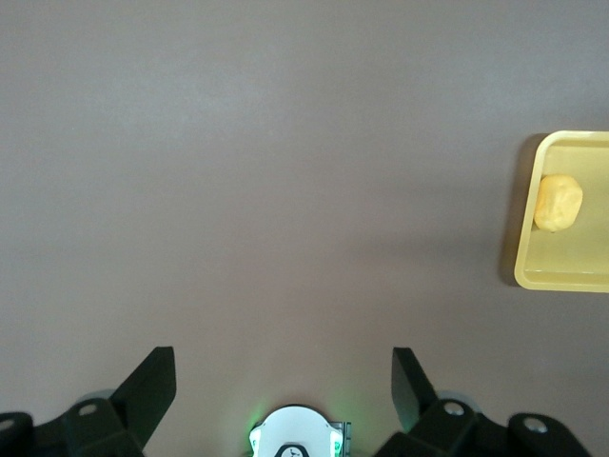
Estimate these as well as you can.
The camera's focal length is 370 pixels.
> If I'm looking through this camera, how far away is pixel (446, 424)? In cm, please.
9.8 cm
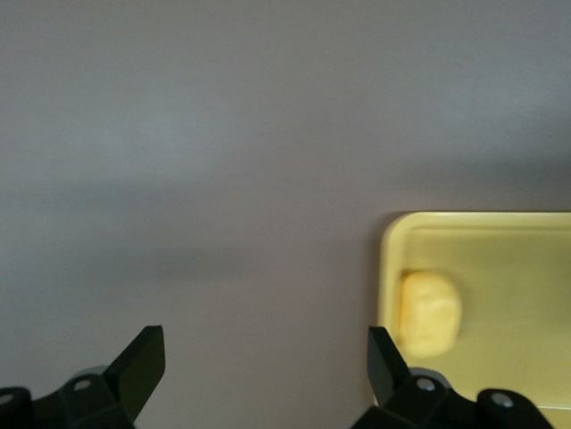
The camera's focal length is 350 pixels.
> If I'm looking through this camera, how far away is pixel (58, 67)? In cm, please.
39.8 cm
